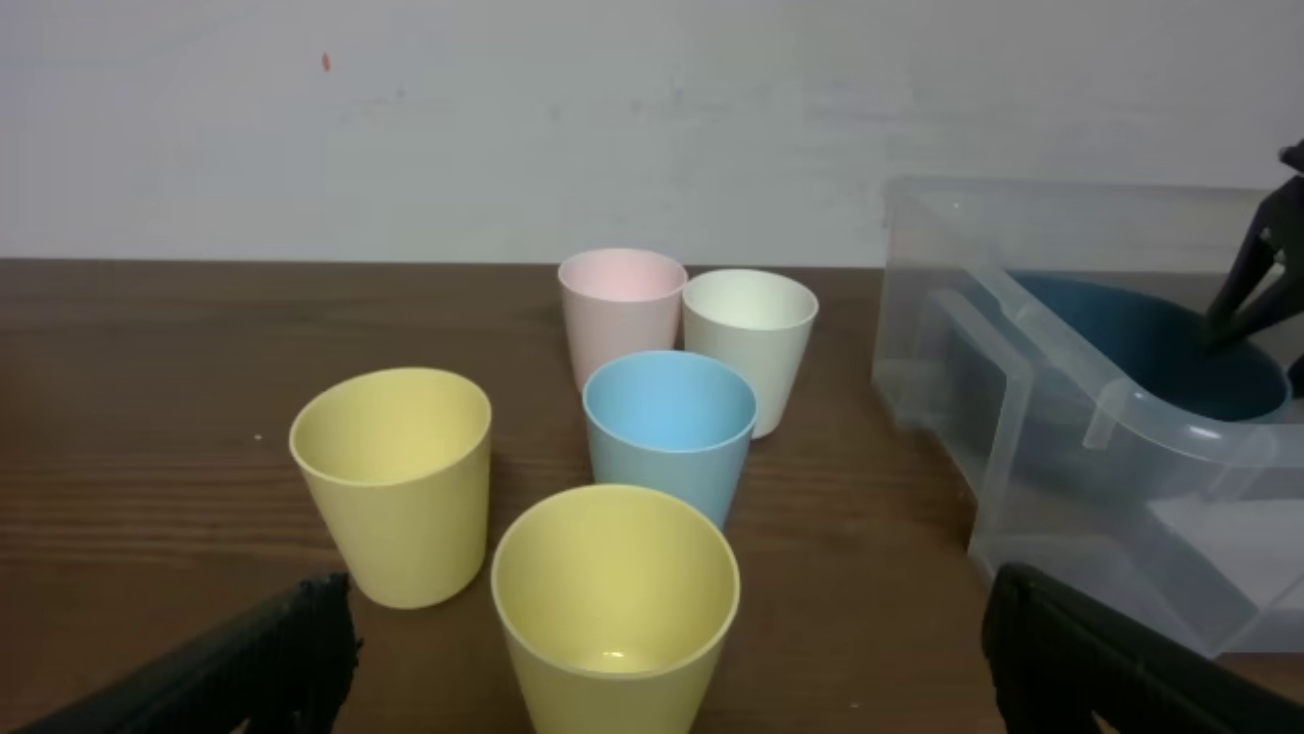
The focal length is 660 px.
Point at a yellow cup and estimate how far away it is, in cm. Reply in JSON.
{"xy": [392, 431], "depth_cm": 29.3}
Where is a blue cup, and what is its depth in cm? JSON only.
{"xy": [667, 398], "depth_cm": 32.1}
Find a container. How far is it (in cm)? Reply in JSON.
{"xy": [1121, 437], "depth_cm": 23.6}
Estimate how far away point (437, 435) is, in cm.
29.7
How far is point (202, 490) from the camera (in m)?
0.345
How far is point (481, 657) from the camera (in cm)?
26.9
